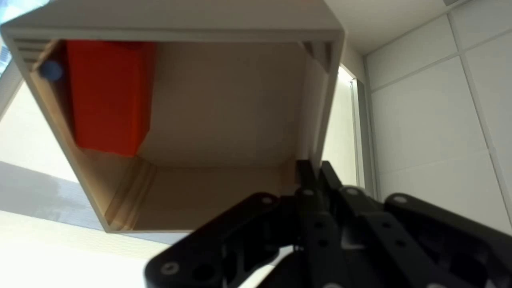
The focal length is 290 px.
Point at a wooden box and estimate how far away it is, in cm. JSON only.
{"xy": [249, 51], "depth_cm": 18.6}
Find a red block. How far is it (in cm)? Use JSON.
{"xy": [111, 65], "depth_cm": 13.9}
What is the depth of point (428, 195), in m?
1.411
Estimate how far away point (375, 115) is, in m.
1.712
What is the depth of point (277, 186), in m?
0.231
